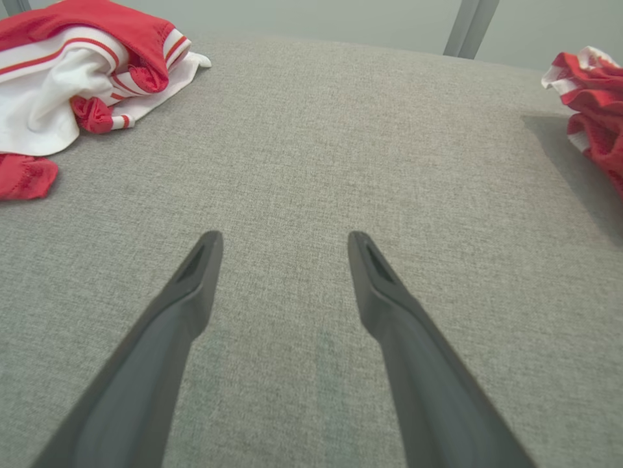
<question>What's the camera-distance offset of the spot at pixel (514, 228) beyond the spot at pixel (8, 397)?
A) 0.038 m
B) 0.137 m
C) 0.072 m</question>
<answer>C</answer>
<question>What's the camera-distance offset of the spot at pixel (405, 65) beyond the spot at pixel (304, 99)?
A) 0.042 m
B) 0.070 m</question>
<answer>B</answer>
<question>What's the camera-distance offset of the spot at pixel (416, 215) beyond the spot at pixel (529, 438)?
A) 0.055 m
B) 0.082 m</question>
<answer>A</answer>
